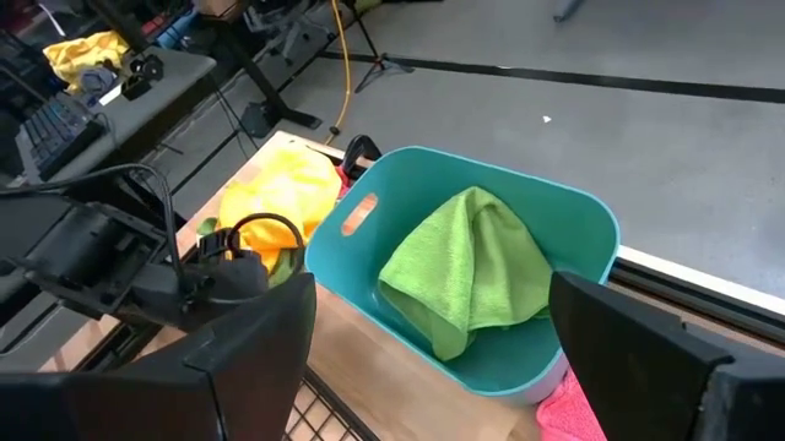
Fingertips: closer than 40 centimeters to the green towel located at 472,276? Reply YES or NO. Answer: YES
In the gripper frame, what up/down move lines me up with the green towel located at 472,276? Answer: down 12.6 centimeters
